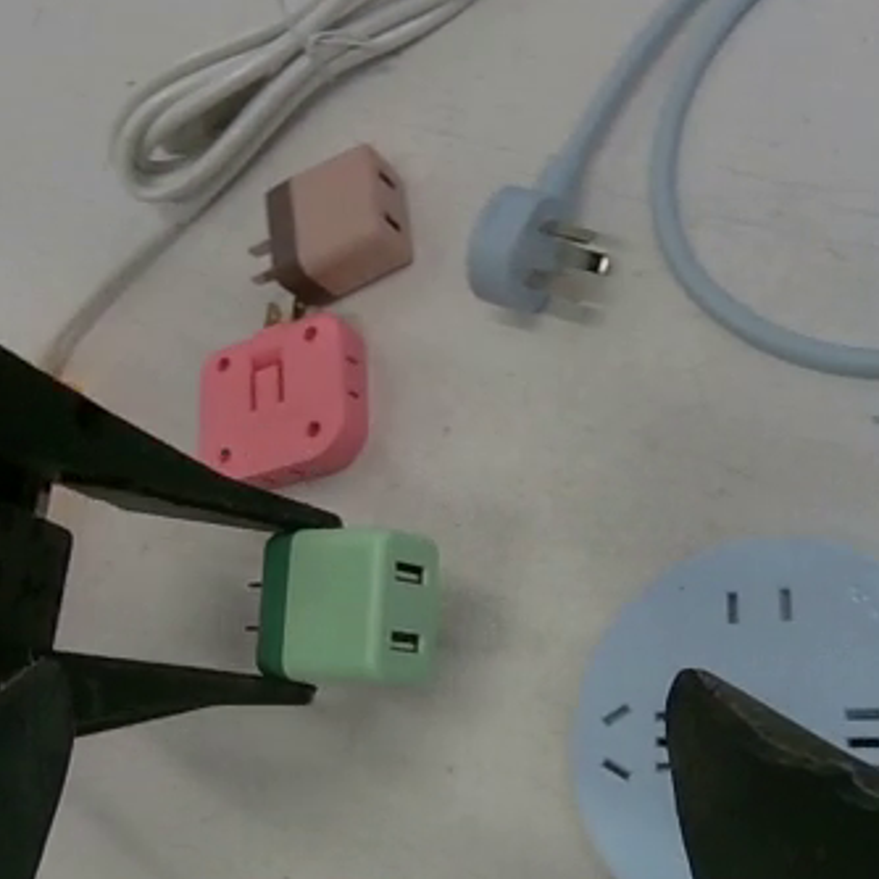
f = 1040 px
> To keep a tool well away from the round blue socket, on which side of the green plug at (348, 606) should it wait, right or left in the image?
left
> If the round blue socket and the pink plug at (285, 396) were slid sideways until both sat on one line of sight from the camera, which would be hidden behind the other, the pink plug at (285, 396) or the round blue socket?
the pink plug
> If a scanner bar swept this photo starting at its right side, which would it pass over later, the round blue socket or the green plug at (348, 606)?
the green plug
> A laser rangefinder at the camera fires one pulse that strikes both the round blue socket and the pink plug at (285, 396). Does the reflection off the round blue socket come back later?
no
